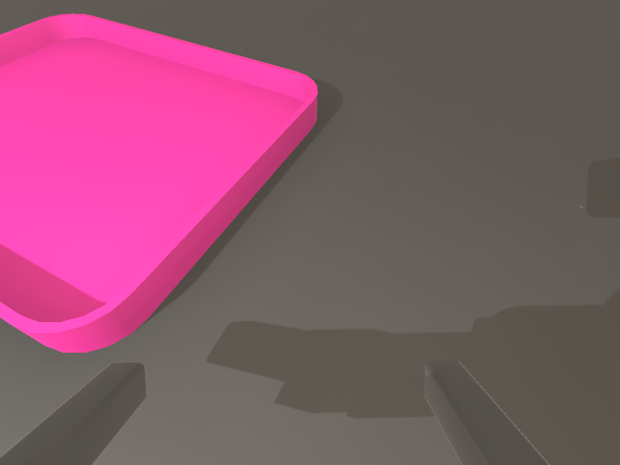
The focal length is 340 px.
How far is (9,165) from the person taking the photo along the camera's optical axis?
0.764 feet

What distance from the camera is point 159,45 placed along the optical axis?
1.061 ft

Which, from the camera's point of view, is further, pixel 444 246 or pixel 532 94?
pixel 532 94

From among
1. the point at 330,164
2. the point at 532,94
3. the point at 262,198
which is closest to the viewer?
the point at 262,198

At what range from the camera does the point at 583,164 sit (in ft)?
0.822

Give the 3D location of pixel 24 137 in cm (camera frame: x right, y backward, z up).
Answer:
(-21.1, -25.2, 7.0)

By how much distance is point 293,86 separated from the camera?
286 millimetres

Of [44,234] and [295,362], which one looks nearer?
[295,362]

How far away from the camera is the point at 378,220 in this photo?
21.3cm

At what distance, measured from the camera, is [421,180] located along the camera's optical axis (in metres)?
0.236

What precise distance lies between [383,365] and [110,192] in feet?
0.636

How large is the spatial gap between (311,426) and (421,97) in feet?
0.909

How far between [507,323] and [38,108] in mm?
365

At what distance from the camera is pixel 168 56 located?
32.8 centimetres

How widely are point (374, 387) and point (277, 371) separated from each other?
0.144ft

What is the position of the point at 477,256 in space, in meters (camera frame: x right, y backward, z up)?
(0.097, -0.197, -0.014)

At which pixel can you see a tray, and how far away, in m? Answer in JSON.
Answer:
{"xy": [123, 167], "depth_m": 0.233}

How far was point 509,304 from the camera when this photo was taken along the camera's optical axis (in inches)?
7.01
